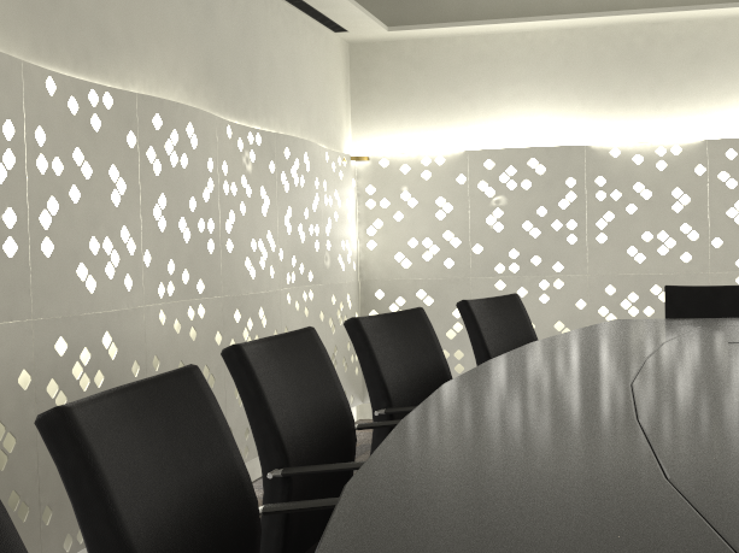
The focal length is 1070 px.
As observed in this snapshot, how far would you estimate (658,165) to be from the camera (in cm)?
533

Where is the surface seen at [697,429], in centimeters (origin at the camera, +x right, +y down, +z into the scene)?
(44, 21, 141)

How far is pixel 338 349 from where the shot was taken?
5.24 meters

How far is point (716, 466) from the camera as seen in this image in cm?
117

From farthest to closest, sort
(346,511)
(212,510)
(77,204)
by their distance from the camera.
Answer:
(77,204) → (212,510) → (346,511)

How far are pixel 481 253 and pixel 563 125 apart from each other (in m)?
0.78

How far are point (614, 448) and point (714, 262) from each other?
410 centimetres

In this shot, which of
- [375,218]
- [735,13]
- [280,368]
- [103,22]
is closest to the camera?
[280,368]

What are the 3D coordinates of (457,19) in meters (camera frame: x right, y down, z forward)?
(0.46, -1.34, 5.59)

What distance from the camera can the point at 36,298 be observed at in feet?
9.10

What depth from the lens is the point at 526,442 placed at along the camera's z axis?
1.36 metres

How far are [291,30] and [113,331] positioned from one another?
219cm

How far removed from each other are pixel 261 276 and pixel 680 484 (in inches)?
127

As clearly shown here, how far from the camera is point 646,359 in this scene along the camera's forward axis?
231cm

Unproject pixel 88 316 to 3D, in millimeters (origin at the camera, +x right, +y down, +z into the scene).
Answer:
(-764, 109, 2976)

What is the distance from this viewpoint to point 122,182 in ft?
11.0

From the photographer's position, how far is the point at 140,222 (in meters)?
3.32

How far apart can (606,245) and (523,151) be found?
0.63 metres

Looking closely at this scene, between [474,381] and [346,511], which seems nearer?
[346,511]

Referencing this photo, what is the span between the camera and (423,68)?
18.5ft

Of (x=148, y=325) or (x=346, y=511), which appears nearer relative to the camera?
(x=346, y=511)

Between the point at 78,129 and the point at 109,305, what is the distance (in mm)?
497

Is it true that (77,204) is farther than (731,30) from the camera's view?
No
